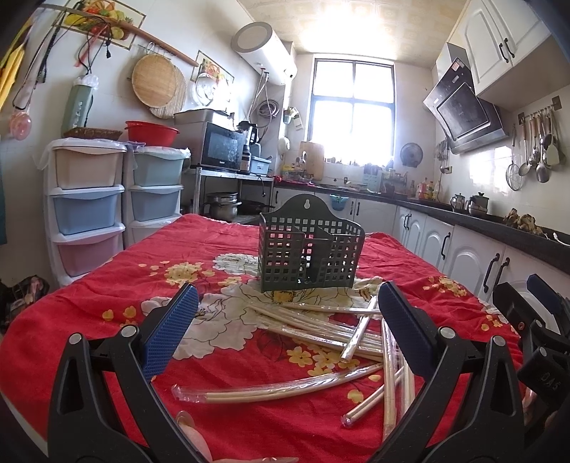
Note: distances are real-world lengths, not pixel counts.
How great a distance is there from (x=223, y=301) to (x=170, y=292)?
3.45 inches

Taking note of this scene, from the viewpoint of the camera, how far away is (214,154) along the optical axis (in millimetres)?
1214

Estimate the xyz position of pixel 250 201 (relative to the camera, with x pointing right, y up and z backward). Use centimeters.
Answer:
(-34.9, 27.1, -225.1)

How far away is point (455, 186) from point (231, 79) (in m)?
2.381

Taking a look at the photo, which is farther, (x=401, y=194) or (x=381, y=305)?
(x=401, y=194)

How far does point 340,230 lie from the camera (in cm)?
43.4

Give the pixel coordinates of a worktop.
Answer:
[89, 303]

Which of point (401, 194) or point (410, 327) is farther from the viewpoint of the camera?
point (401, 194)

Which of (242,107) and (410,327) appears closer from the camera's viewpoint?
(410,327)

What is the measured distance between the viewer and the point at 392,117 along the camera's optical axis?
2334 mm

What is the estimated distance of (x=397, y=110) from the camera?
2.253 metres

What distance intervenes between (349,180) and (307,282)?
2.373 m

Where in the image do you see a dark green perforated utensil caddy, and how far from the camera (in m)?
(310, 256), 0.367 m

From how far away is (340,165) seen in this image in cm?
256.5

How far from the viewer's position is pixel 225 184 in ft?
6.787

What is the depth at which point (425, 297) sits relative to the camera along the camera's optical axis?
1.189ft

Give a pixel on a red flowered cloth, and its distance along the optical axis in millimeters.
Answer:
(118,278), 288 millimeters

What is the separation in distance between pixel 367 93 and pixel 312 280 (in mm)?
2965

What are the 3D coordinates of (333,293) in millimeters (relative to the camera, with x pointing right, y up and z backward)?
(82, -111, -353)

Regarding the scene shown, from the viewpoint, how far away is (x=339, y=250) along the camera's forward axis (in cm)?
36.4
